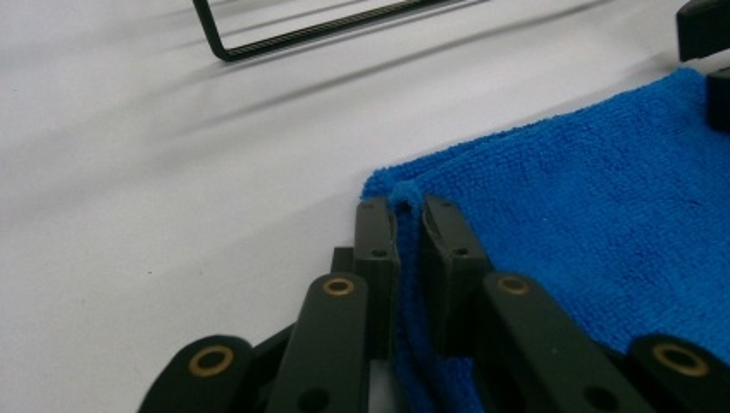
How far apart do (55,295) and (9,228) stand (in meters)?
0.026

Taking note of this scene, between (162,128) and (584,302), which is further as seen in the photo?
(162,128)

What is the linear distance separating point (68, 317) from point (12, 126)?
0.227 feet

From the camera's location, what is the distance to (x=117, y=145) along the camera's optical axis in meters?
0.122

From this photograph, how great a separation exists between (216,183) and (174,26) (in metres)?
0.074

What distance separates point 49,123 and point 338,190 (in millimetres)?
98

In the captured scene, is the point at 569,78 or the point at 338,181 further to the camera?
the point at 569,78

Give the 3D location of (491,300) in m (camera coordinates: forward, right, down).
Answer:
(0.064, 0.022, 0.016)

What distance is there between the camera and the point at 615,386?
4.6 cm

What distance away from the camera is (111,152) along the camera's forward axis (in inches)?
4.73

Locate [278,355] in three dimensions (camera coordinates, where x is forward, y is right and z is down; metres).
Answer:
(0.066, -0.015, 0.026)

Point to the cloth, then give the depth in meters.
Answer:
(603, 214), 0.103 meters

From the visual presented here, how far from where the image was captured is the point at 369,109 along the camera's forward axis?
13.9cm

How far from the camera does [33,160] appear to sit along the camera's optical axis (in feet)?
0.381

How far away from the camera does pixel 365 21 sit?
0.518 ft

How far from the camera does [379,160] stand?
0.424 feet

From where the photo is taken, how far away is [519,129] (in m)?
0.114

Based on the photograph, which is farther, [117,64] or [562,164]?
[117,64]
